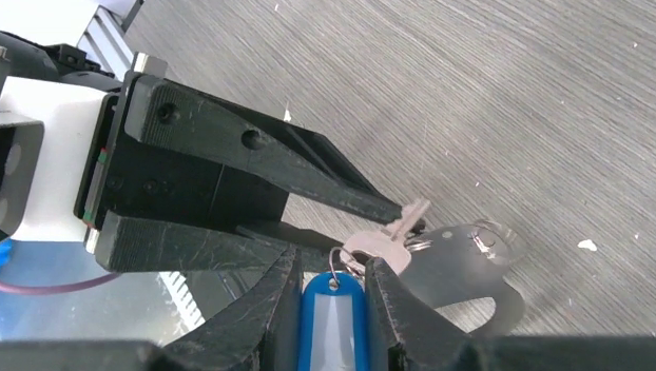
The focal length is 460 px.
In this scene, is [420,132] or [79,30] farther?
[79,30]

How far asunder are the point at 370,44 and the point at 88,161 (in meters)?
0.286

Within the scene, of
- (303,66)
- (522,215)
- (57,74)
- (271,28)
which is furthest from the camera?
(271,28)

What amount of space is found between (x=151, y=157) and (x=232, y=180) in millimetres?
40

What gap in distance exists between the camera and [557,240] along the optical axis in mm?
290

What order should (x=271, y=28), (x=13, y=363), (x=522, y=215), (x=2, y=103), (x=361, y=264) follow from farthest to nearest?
(x=271, y=28) → (x=522, y=215) → (x=361, y=264) → (x=2, y=103) → (x=13, y=363)

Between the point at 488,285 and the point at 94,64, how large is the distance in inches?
11.48

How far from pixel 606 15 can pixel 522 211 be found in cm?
14.0

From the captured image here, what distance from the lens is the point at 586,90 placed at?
29.7 cm

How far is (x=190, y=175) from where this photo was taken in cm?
18.9

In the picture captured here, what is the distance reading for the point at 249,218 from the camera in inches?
8.59

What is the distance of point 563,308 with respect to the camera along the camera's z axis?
0.280 m

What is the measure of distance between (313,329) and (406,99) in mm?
280

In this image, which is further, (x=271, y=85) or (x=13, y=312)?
(x=13, y=312)

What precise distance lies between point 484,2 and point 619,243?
0.658 feet

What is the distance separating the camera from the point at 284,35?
464 mm

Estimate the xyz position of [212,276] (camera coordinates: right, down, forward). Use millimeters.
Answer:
(-115, 92, 458)

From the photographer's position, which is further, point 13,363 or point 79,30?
point 79,30

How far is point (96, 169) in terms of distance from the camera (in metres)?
0.172

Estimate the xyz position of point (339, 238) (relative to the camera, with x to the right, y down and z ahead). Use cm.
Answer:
(1.0, 4.5, 38.4)

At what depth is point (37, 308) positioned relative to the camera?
2.111ft

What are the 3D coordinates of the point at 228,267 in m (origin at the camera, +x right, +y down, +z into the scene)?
(-0.040, 0.034, 0.186)

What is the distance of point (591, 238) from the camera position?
0.279 meters
